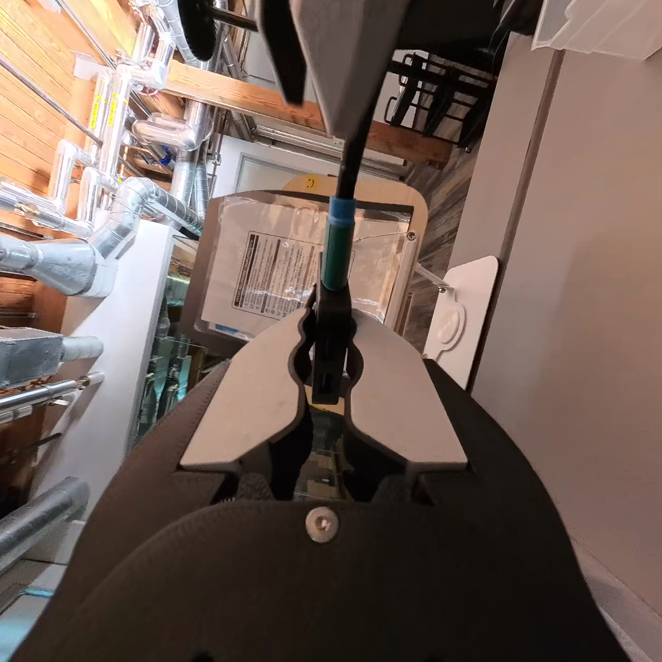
How far do you reckon the spot at (x=535, y=434) is from the spot at (x=296, y=130) in m? Return JSON. Answer: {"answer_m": 5.192}
I need to know: is the spot at (x=489, y=321) over 0.8 metres from the camera? Return JSON. Answer: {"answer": false}
Tell me how far it is between the spot at (x=537, y=389) and the spot at (x=20, y=530). Report lengths in m. Return JSON. Answer: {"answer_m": 3.376}
Which is at a greater distance from the camera, the spot at (x=197, y=279) or the spot at (x=296, y=130)? Return JSON. Answer: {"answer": "spot at (x=296, y=130)"}
Which is more close to camera, the spot at (x=20, y=530) or the spot at (x=537, y=389)? Return JSON. Answer: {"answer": "spot at (x=537, y=389)"}
